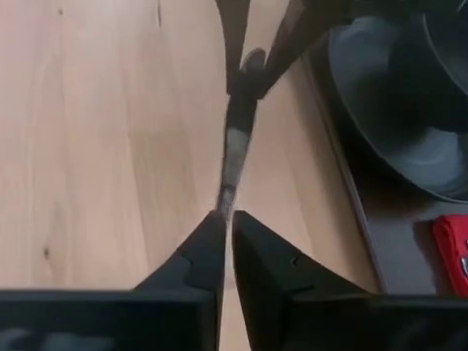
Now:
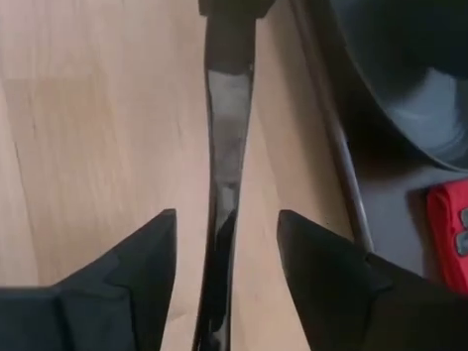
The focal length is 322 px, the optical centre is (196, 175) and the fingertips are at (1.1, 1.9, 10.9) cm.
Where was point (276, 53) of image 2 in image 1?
[296, 104]
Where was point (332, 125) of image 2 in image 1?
[342, 166]
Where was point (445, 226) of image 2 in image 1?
[450, 249]
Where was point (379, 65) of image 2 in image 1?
[380, 124]
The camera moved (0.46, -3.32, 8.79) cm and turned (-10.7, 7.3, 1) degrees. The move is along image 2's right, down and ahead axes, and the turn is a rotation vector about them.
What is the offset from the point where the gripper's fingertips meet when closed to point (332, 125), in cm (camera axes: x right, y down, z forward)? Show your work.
Match in image 1: (342, 166)
Lens distortion: small
Corrected for the turn = (342, 166) rotated by (10.7, -7.3, -1) degrees = (297, 104)
Shift in x = 297 − 332 = -35 px
Pixels from centre = 297 − 196 = 101 px
Depth = (focal length × move right − pixels from centre × move ahead) / shift = (322 × 0.46 − 101 × 8.79) / (-35) = (148.12 − 887.79) / (-35) = -739.67 / (-35) = 21.1 cm
Right of the camera = (x − centre x) × depth / focal length = (332 − 196) × 21.1 / 322 = 8.9 cm
Down from the camera = (y − centre y) × depth / focal length = (125 − 175) × 21.1 / 322 = -3.3 cm
Offset = (right, down, depth) − fingertips = (8.9, -3.3, 21.1) − (1.1, 1.9, 10.9) = (7.8, -5.2, 10.2) cm
Would closing now pinch that exact spot? no
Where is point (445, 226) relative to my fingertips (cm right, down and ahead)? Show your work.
Match in image 1: (450, 249)
Lens distortion: small
Corrected for the turn = (450, 249) rotated by (10.7, -7.3, -1) degrees = (385, 180)
Shift in x = 385 − 445 = -60 px
Pixels from centre = 385 − 196 = 189 px
Depth = (focal length × move right − pixels from centre × move ahead) / shift = (322 × 0.46 − 189 × 8.79) / (-60) = (148.12 − 1661.31) / (-60) = -1513.19 / (-60) = 25.2 cm
Right of the camera ≈ 19.8 cm
Down from the camera ≈ 4.0 cm
Offset = (right, down, depth) − fingertips = (19.8, 4.0, 25.2) − (1.1, 1.9, 10.9) = (18.7, 2.1, 14.3) cm
Would closing now pinch that exact spot? no
